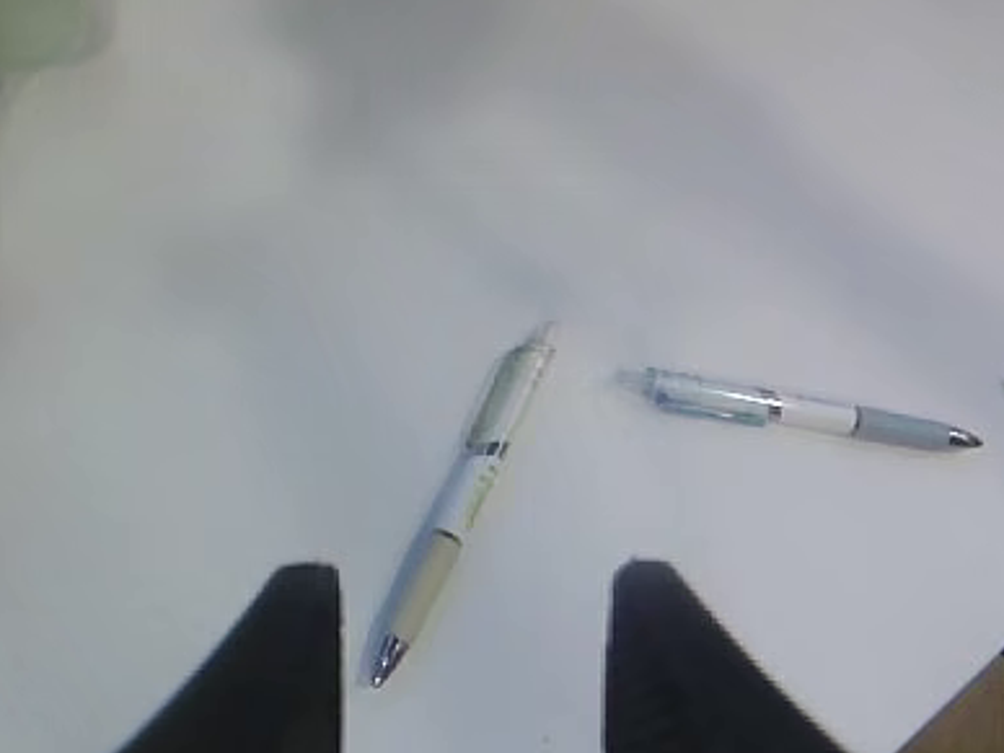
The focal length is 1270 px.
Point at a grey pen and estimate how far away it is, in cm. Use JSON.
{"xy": [495, 425], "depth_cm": 45.4}
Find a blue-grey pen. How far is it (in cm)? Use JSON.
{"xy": [679, 394], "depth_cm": 48.3}
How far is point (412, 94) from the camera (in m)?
0.513
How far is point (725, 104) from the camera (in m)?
0.548
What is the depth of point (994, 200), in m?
0.561
